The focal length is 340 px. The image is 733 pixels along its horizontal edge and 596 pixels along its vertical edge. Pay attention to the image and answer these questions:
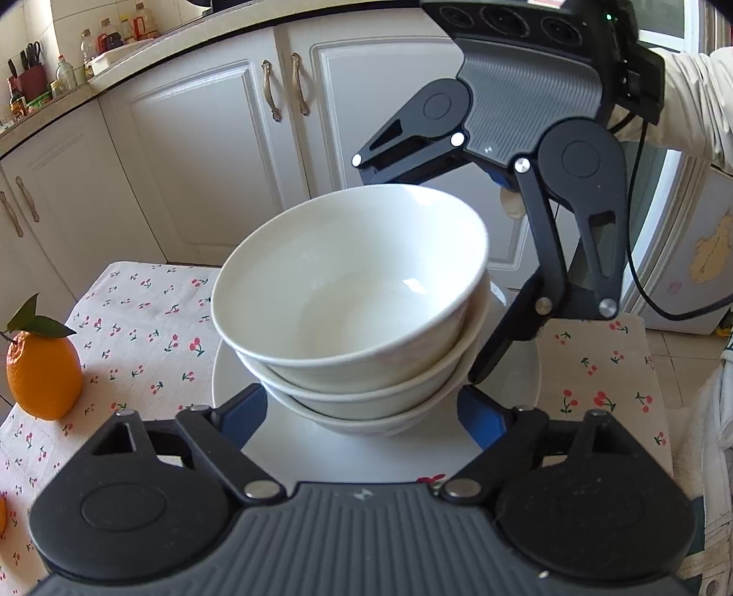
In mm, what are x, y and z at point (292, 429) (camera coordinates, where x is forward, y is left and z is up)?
(189, 41, -72)

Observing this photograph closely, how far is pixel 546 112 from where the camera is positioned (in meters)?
0.12

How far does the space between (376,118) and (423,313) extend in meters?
0.59

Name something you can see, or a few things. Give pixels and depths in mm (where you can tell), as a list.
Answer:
- fridge [697,229]
- white plate [366,453]: 173 mm

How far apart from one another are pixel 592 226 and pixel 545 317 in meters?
0.04

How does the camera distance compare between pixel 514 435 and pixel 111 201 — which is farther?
pixel 111 201

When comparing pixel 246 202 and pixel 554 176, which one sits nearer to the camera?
pixel 554 176

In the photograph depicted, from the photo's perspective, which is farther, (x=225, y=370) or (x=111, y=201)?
(x=111, y=201)

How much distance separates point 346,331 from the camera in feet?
0.48

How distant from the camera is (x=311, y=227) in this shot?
0.16 metres

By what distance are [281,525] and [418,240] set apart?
0.13 metres

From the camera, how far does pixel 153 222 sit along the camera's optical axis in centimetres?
96.8

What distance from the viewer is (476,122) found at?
14.6 centimetres

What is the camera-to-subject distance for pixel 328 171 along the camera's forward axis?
2.370ft

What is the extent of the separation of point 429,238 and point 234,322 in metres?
0.09

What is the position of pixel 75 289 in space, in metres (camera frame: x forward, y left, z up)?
(0.722, 0.824, 0.051)

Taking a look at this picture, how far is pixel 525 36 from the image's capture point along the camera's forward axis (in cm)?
9.8

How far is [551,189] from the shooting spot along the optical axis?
0.12 meters
